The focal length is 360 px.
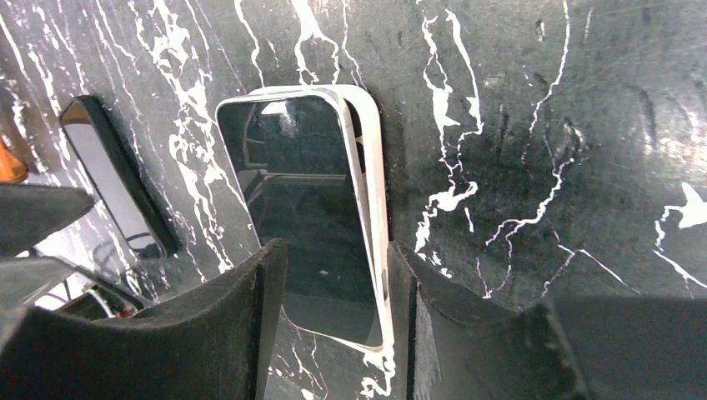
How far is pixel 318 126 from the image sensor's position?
0.147 m

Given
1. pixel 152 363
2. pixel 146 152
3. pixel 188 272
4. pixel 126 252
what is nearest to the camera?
pixel 152 363

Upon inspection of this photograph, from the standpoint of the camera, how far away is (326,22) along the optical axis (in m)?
0.150

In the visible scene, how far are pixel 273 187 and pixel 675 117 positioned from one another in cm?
15.4

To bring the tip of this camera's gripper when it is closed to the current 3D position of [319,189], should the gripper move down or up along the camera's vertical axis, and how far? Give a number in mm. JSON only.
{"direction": "up", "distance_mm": 24}

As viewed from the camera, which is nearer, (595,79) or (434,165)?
(595,79)

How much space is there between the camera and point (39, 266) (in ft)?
0.580

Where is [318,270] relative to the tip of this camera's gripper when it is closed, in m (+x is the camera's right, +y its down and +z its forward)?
(-0.011, 0.017, 0.041)

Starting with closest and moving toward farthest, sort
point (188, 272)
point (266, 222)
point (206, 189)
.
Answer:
point (266, 222), point (206, 189), point (188, 272)

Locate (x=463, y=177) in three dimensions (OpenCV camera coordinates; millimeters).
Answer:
(44, -11, 146)

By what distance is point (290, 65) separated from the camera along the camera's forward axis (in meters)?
0.170

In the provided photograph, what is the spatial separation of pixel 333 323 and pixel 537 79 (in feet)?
0.516

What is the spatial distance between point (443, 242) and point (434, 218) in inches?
0.48

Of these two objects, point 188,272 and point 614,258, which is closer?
point 614,258

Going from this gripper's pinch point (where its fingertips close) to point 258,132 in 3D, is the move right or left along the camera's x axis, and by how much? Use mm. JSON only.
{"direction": "left", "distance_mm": 36}

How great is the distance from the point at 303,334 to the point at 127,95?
0.218 meters

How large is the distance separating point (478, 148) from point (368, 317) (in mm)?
102

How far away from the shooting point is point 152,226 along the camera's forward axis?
30.7 cm

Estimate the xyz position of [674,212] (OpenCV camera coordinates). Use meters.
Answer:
(0.100, 0.003, 0.112)

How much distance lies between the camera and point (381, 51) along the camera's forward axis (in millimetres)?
143

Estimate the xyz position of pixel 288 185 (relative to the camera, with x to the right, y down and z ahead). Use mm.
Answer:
(-31, -9, 172)

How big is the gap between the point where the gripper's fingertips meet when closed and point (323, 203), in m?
0.025

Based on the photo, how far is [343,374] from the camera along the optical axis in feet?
0.853

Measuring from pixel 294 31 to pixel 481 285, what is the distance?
142mm

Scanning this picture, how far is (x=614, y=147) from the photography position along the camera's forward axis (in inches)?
4.47

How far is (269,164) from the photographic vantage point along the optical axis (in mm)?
173

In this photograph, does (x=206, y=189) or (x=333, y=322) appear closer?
(x=333, y=322)
